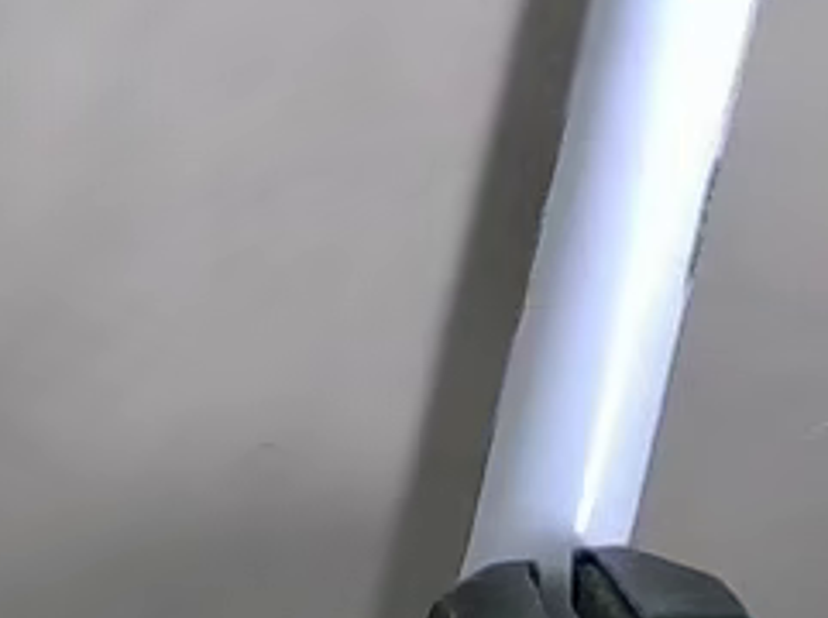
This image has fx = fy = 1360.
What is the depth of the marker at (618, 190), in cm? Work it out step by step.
Physical size: about 1.2 cm
Edges: (554, 175), (701, 210)
Size in the image = sqrt((701 - 554)^2 + (210 - 175)^2) = 151 px
Distance from the camera = focal length * physical size / size in the image = 1360 * 1.2 / 151 = 10.8 cm
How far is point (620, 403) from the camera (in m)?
0.103
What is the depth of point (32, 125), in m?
0.115
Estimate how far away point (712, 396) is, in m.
0.119
